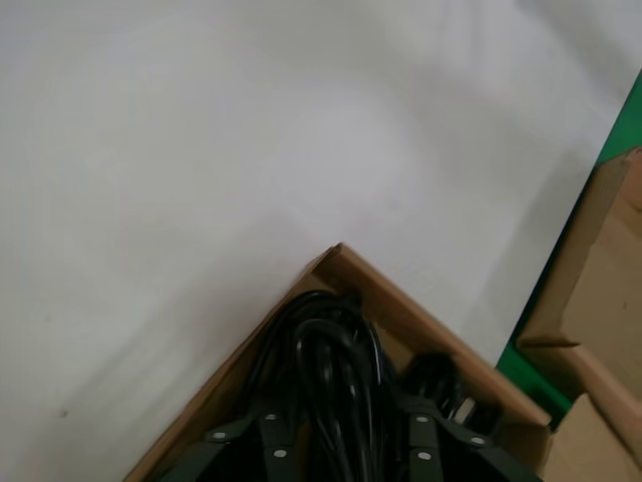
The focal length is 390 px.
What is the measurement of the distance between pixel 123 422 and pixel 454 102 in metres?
0.368

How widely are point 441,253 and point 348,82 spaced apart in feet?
0.542

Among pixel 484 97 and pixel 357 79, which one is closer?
pixel 357 79

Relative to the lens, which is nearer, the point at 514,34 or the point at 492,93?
the point at 492,93

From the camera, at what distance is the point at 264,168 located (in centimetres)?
29.0

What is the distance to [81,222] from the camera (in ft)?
0.788

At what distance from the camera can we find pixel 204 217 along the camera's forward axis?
0.266m

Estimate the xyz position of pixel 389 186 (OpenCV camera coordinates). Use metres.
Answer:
(0.054, -0.047, 0.322)

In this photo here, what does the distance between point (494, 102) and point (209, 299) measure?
33.2 centimetres

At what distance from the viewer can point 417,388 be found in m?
0.246

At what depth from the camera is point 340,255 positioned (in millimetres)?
234

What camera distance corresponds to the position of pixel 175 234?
0.257 meters

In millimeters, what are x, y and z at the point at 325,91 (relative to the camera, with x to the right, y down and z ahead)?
(2, -126, 327)

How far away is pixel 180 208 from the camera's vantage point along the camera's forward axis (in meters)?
0.262

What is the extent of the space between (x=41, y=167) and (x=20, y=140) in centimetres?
2.1

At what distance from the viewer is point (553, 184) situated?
0.388 metres

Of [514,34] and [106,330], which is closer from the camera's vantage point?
[106,330]

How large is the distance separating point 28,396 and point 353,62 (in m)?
0.333

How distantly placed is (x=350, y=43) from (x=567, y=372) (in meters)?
0.325

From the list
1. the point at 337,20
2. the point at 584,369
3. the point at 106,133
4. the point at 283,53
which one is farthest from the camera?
the point at 337,20

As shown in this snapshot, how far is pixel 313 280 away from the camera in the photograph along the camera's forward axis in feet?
0.893

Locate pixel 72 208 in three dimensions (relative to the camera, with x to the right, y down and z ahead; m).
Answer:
(-0.155, -0.022, 0.241)

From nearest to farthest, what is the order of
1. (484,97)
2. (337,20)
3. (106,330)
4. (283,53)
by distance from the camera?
(106,330)
(283,53)
(337,20)
(484,97)
